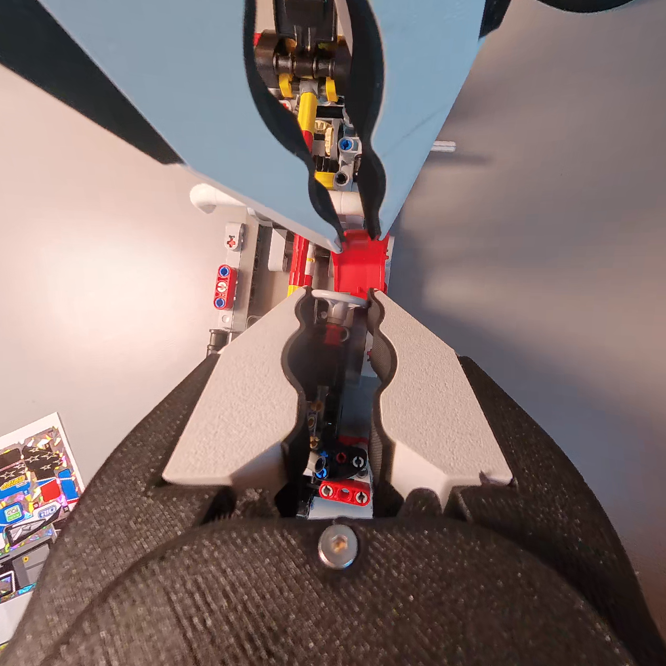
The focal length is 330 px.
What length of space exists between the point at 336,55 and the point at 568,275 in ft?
0.48

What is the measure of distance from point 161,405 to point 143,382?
137 millimetres

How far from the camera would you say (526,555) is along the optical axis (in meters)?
0.05

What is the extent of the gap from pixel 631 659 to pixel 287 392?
0.07 m

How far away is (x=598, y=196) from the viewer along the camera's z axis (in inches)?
6.22

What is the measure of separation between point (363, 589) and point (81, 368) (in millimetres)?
222

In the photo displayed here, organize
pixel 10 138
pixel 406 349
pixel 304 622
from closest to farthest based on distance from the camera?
pixel 304 622 < pixel 406 349 < pixel 10 138

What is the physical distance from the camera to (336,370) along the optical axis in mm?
147

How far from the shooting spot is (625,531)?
157 mm

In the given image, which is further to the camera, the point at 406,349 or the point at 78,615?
the point at 406,349

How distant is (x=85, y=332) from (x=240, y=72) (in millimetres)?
206

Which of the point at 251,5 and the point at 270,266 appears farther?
the point at 270,266

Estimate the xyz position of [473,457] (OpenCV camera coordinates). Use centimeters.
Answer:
(2.9, 2.6, 6.8)

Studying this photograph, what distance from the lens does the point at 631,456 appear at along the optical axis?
0.16 metres

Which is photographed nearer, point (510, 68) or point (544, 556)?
point (544, 556)

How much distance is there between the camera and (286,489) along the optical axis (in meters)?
0.16

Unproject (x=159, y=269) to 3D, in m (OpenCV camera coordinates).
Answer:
(-0.103, -0.038, 0.195)

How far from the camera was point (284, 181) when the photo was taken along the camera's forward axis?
0.07 metres

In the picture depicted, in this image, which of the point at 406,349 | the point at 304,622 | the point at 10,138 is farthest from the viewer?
the point at 10,138

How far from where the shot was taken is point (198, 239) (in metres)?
0.19

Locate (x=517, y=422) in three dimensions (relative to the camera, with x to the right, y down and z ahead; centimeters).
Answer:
(4.3, 2.0, 7.5)

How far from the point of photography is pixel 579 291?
16.0 centimetres

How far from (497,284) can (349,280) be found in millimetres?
81
